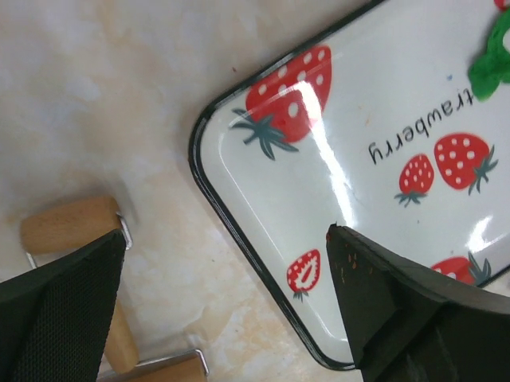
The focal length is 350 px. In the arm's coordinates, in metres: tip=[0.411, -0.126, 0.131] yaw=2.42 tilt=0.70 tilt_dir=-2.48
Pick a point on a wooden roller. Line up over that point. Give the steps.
Wooden roller: pixel (60, 230)
Going straight down, the gripper lands at: (209, 193)
Gap right in the picture: about -0.093 m
Gap up in the picture: about -0.017 m
Picture right, in the arm's axes = (cos(yaw), sin(yaw)) = (cos(2.42), sin(2.42)) = (-0.751, 0.661)
Picture up, in the arm's axes = (-sin(yaw), cos(yaw)) = (-0.661, -0.751)
Move = gap right * picture right + gap up * picture up = -0.093 * (-0.751, 0.661) + (-0.017) * (-0.661, -0.751) = (0.081, -0.049) m
Target = tip + move = (0.411, -0.126) + (0.081, -0.049) = (0.492, -0.175) m
Distance to move = sqrt(0.081^2 + (-0.049)^2) = 0.095 m
Lined up to begin with (within 0.02 m)? 0.095 >= 0.02, so no
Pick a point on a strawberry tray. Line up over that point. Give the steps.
Strawberry tray: pixel (353, 139)
Going straight down, the gripper lands at: (209, 193)
Gap right in the picture: about 0.107 m
Gap up in the picture: about 0.037 m
Picture right, in the arm's axes = (cos(yaw), sin(yaw)) = (cos(2.42), sin(2.42)) = (-0.751, 0.661)
Picture up, in the arm's axes = (-sin(yaw), cos(yaw)) = (-0.661, -0.751)
Move = gap right * picture right + gap up * picture up = 0.107 * (-0.751, 0.661) + 0.037 * (-0.661, -0.751) = (-0.105, 0.043) m
Target = tip + move = (0.411, -0.126) + (-0.105, 0.043) = (0.306, -0.083) m
Distance to move = sqrt((-0.105)^2 + 0.043^2) = 0.113 m
Lined up to begin with (within 0.02 m)? 0.113 >= 0.02, so no
